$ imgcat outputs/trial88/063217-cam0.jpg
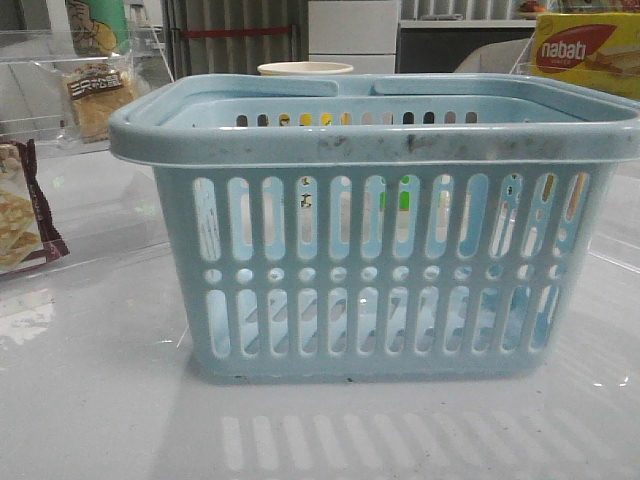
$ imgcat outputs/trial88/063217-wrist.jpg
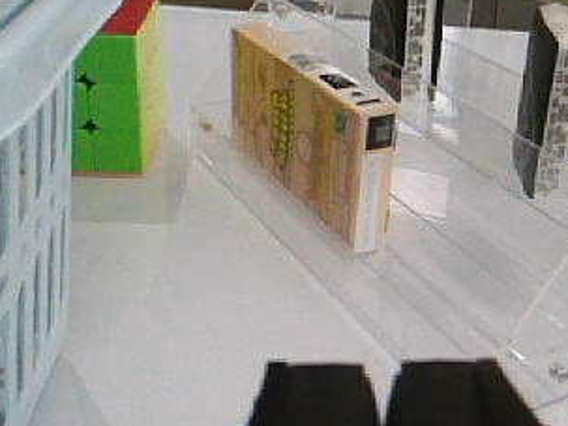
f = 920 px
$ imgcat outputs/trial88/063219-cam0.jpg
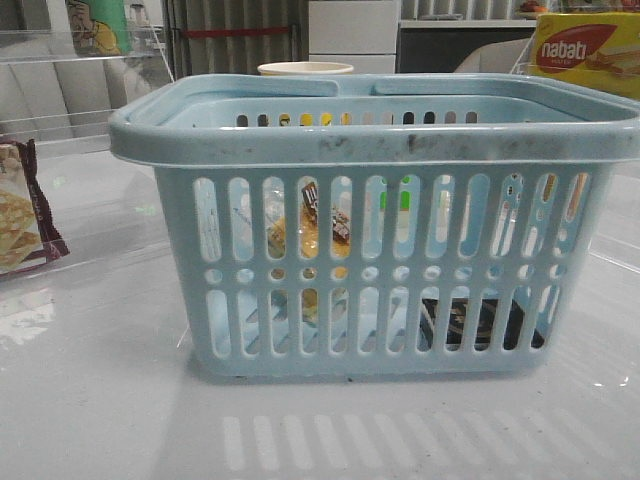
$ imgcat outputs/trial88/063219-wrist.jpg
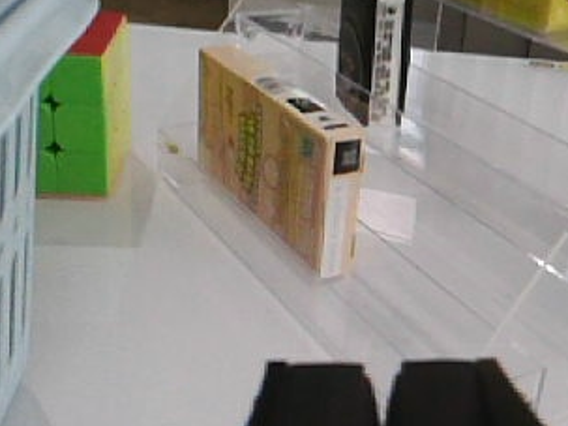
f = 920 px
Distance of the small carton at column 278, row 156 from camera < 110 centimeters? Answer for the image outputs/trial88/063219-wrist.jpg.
Yes

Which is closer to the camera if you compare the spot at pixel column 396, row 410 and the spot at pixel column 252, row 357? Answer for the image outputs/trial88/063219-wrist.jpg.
The spot at pixel column 396, row 410

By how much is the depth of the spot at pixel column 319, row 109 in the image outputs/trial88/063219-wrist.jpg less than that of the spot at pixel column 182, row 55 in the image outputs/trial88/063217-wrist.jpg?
28 centimeters

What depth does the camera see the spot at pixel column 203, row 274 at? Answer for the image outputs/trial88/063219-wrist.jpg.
51 centimeters

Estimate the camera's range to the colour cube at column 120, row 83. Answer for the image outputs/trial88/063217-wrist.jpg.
55 centimeters

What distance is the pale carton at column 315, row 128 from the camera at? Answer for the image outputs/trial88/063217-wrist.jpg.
50 centimeters

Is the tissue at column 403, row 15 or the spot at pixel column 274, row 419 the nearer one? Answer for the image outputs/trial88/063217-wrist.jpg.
The spot at pixel column 274, row 419

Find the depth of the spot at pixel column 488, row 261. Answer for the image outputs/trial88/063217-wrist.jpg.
50 centimeters

